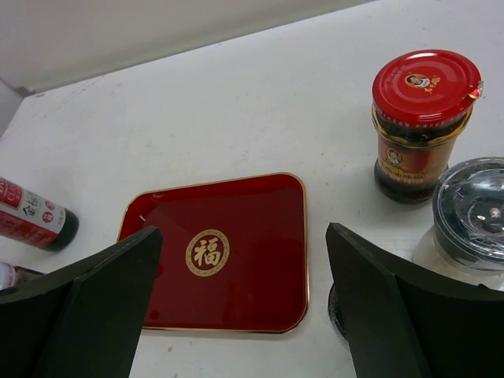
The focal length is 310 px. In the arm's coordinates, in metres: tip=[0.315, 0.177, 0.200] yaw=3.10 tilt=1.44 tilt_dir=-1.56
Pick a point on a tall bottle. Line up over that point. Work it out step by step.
Tall bottle: at (32, 220)
Where the gripper would land: (316, 306)
Gap right in the picture: about -0.338 m
Gap up in the picture: about 0.119 m
Picture right, in the arm's axes = (cos(yaw), sin(yaw)) = (cos(3.10), sin(3.10)) = (-0.999, 0.042)
Picture up, in the arm's axes = (-sin(yaw), cos(yaw)) = (-0.042, -0.999)
Move = gap right * picture right + gap up * picture up = -0.338 * (-0.999, 0.042) + 0.119 * (-0.042, -0.999) = (0.333, -0.133) m
Goal = tip + move = (0.315, 0.177) + (0.333, -0.133) = (0.648, 0.044) m
Distance to move = sqrt(0.333^2 + (-0.133)^2) = 0.359 m
Lined up to begin with (within 0.02 m)? 0.359 >= 0.02, so no
